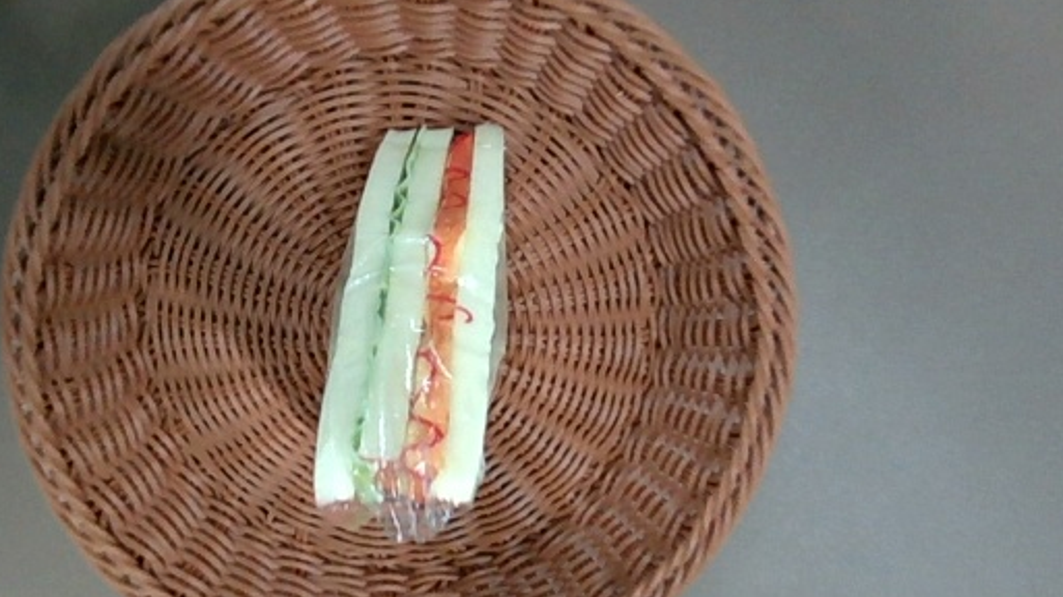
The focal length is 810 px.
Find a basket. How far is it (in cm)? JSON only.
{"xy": [170, 326], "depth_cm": 33.9}
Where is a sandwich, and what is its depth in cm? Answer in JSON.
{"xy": [417, 326], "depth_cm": 25.1}
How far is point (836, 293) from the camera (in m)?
0.350
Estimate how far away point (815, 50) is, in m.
0.332
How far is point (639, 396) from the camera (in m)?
0.344
